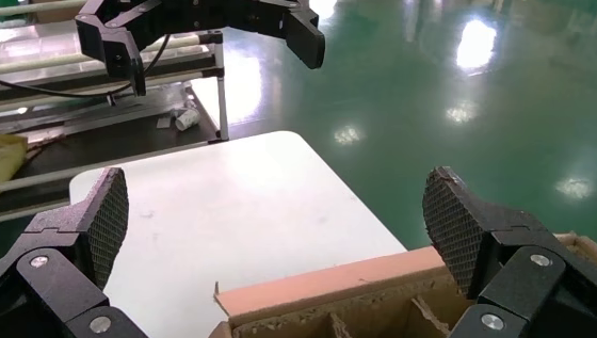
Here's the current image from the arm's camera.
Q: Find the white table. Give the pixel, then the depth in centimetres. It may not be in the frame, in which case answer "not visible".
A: x=235, y=205, 96.8 cm
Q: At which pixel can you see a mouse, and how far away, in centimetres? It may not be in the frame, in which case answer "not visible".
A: not visible
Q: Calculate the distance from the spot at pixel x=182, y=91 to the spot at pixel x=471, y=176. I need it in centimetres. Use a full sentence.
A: Taking depth into account, the spot at pixel x=182, y=91 and the spot at pixel x=471, y=176 are 174.6 cm apart.
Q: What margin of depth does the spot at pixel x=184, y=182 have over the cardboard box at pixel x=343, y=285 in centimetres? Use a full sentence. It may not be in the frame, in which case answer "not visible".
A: The range offset of the spot at pixel x=184, y=182 beyond the cardboard box at pixel x=343, y=285 is 58.1 cm.
